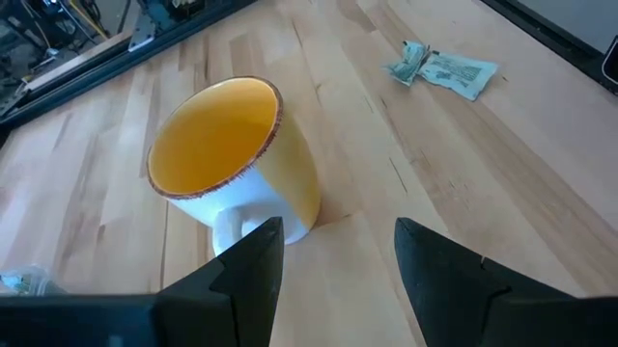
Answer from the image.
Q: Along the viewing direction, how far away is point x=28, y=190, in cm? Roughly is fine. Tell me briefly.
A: From the viewpoint of this photo, point x=28, y=190 is 42 cm away.
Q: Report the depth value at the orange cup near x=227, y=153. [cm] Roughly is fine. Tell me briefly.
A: From where the picture was taken, the orange cup near x=227, y=153 is about 21 cm away.
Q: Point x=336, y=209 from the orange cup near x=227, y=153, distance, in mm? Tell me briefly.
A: The straight-line distance between point x=336, y=209 and the orange cup near x=227, y=153 is 90 mm.
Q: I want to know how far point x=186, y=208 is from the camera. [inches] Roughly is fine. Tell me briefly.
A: Looking through the camera, point x=186, y=208 is about 6 in away.
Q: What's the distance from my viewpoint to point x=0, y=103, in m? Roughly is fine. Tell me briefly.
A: Seen from the camera, point x=0, y=103 lies at a depth of 0.59 m.
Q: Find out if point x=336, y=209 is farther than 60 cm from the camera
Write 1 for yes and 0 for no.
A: 0
